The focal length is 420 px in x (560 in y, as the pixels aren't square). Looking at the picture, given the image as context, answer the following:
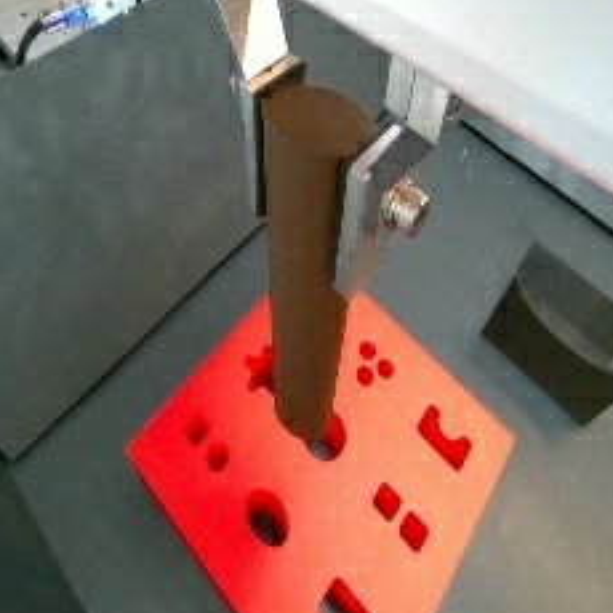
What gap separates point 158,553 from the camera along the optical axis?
33.0 cm

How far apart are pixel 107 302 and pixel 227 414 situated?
0.485 feet

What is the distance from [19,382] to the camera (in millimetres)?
339

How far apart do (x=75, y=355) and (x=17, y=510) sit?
104mm

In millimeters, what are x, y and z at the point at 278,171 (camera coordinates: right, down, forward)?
(-9, -31, 130)

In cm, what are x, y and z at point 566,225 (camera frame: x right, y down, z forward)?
(33.5, -7.9, 55.4)

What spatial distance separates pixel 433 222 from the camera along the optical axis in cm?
53.1

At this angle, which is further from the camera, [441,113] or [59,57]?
[59,57]

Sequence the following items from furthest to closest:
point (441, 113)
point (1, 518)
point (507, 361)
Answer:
point (507, 361) > point (1, 518) > point (441, 113)

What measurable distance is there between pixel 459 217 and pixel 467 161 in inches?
3.50

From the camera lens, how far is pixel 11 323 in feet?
1.095

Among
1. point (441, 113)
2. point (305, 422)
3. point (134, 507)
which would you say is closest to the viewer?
point (441, 113)

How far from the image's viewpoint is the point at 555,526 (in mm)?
378

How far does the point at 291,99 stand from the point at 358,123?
0.072 feet

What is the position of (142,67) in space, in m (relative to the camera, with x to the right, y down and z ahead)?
(-0.157, -0.172, 0.393)

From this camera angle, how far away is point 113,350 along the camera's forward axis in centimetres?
38.7

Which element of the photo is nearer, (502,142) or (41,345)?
(41,345)

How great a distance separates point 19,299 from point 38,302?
14mm

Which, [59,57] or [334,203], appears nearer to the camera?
[334,203]

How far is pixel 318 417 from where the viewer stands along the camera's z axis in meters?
0.222

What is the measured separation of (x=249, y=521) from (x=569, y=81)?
0.320 m

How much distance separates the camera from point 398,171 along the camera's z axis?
11.3cm

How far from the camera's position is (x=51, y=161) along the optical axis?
34.8 cm
